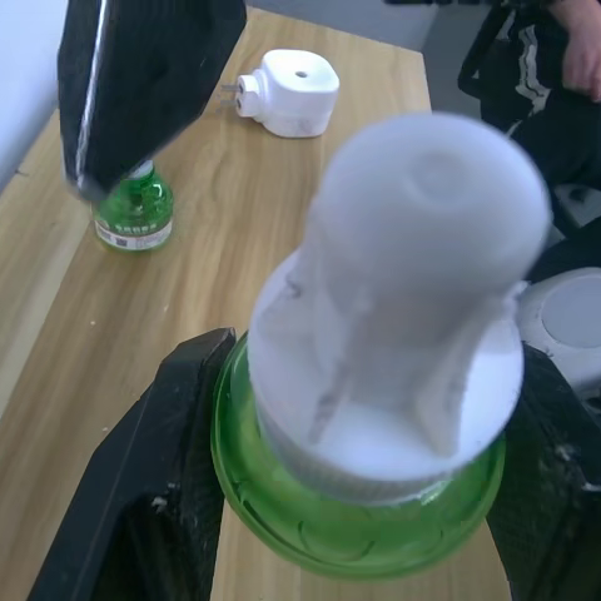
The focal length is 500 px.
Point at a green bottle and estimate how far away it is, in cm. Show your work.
Pixel: (134, 218)
Opposite edges: (106, 243), (170, 189)
Size in pixels = sqrt((170 - 106)^2 + (243 - 189)^2) = 84 px
Real size ≈ 5.0 cm
Depth = focal length * real size / size in pixels = 500 * 5.0 / 84 = 29.8 cm
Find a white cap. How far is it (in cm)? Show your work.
Pixel: (373, 403)
Opposite edges: (359, 502), (428, 113)
Size in pixels = sqrt((428 - 359)^2 + (502 - 113)^2) = 395 px
Real size ≈ 4.8 cm
Depth = focal length * real size / size in pixels = 500 * 4.8 / 395 = 6.1 cm
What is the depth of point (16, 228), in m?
0.296
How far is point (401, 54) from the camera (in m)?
0.534
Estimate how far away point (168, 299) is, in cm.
28.3
